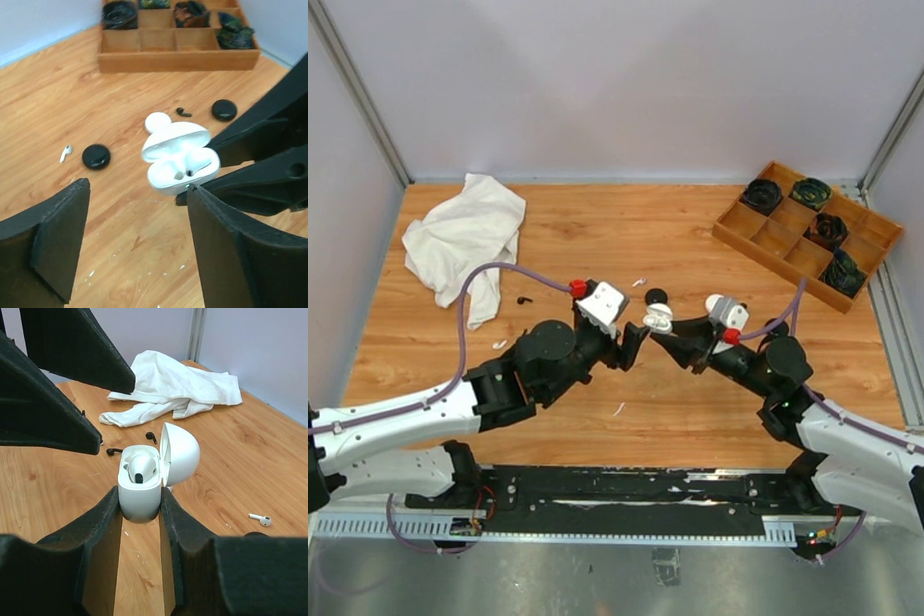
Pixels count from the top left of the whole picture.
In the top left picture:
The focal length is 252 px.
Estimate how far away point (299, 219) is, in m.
0.379
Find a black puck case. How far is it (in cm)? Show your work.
Pixel: (96, 156)
Endpoints: (81, 156), (110, 156)
Apparent size = 110 - 81 = 29 px
Actual size: about 4.9 cm
Depth = focal length * actual size / apparent size = 252 * 4.9 / 29 = 42.6 cm
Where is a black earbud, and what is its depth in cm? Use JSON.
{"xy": [183, 113], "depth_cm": 49.0}
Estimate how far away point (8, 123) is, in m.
0.486
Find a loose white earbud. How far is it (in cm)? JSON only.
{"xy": [65, 152], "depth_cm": 44.1}
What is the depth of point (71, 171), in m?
0.428
